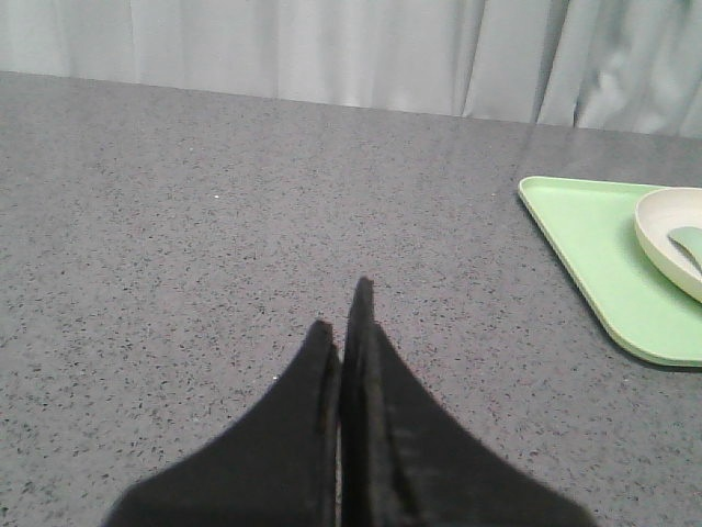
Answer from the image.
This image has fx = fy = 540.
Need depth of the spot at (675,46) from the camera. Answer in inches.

Approximately 28.4 inches.

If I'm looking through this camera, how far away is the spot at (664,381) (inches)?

Approximately 14.3 inches.

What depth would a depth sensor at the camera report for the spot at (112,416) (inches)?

Approximately 11.4 inches.

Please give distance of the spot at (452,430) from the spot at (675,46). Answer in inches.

Approximately 32.1 inches.

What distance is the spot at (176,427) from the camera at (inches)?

Approximately 11.4 inches.

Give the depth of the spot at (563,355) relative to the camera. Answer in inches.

Approximately 14.6 inches.

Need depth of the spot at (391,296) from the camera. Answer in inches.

Approximately 15.9 inches.

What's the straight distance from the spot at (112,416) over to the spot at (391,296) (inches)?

Approximately 7.9 inches.

